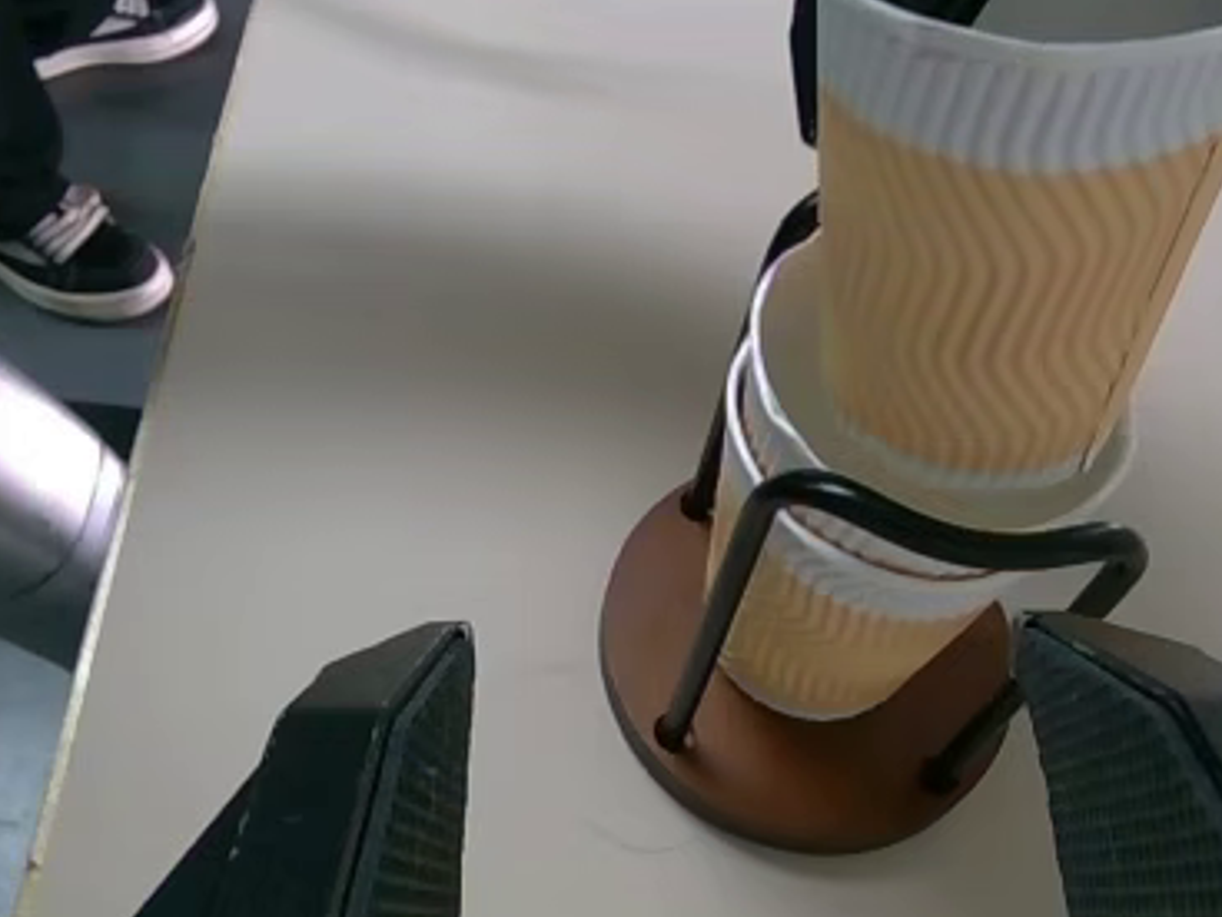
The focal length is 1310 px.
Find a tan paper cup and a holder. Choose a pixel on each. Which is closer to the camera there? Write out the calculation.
Tan paper cup: at (1024, 164), depth ≈ 16.9 cm
Holder: at (772, 779), depth ≈ 29.5 cm
Compare the depths: 16.9 < 29.5
Answer: tan paper cup
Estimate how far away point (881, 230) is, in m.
0.19
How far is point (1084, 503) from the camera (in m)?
0.22
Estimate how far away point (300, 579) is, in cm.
31.5
